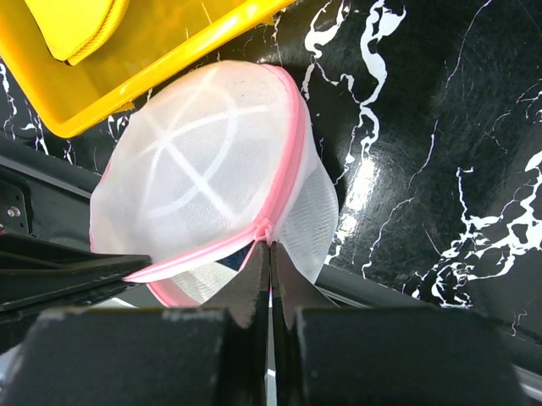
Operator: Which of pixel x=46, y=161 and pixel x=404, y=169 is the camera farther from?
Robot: Pixel x=46, y=161.
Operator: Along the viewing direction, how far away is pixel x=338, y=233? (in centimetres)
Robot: 29.3 centimetres.
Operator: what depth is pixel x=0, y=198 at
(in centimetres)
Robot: 41.5 centimetres.
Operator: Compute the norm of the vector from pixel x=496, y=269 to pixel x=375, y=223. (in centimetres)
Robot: 10.0 centimetres.
